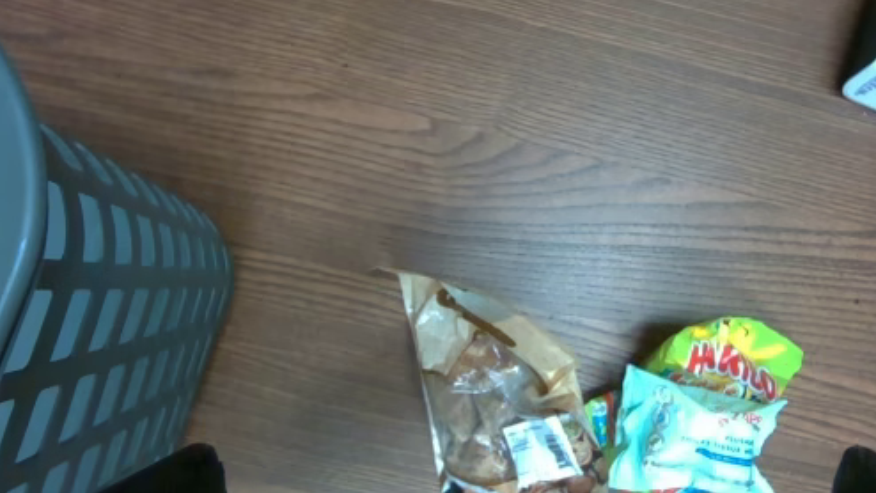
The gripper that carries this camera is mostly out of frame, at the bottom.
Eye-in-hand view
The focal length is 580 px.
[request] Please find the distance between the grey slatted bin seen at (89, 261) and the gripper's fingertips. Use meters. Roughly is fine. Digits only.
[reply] 0.19
